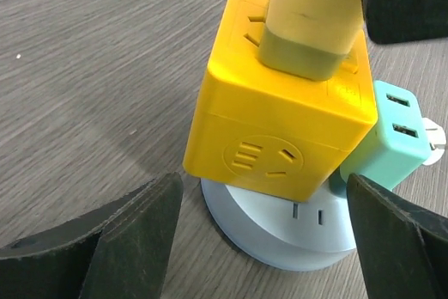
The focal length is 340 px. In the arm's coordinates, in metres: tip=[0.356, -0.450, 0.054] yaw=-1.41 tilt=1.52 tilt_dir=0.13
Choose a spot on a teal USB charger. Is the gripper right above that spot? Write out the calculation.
Teal USB charger: pixel (395, 148)
Going straight down, the gripper lands at: (263, 183)
Offset right in the picture ≈ 0.038 m
Offset up in the picture ≈ 0.002 m
Picture right, in the arm's axes = (cos(yaw), sin(yaw)) = (cos(-1.41), sin(-1.41)) = (0.160, -0.987)
Picture up, in the arm's axes = (-sin(yaw), cos(yaw)) = (0.987, 0.160)
Move = offset right × picture right + offset up × picture up = 0.038 × (0.160, -0.987) + 0.002 × (0.987, 0.160) = (0.008, -0.037) m
New position = tip + move = (0.356, -0.450) + (0.008, -0.037) = (0.364, -0.487) m
Length of the move = √(0.008² + (-0.037)²) = 0.038 m
Lined up (within 0.02 m)? 0.038 ≥ 0.02, so no
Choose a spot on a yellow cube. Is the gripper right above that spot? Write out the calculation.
Yellow cube: pixel (273, 131)
Going straight down, the gripper lands at: (263, 183)
Offset right in the picture ≈ -0.013 m, ignoring height (the point only appears right of the landing spot because of the viewpoint)
Offset up in the picture ≈ -0.002 m
Picture right, in the arm's axes = (cos(yaw), sin(yaw)) = (cos(-1.41), sin(-1.41)) = (0.160, -0.987)
Picture up, in the arm's axes = (-sin(yaw), cos(yaw)) = (0.987, 0.160)
Move = offset right × picture right + offset up × picture up = -0.013 × (0.160, -0.987) + (-0.002) × (0.987, 0.160) = (-0.004, 0.013) m
New position = tip + move = (0.356, -0.450) + (-0.004, 0.013) = (0.352, -0.437) m
Length of the move = √((-0.004)² + 0.013²) = 0.014 m
Lined up (within 0.02 m)? 0.014 < 0.02, so yes
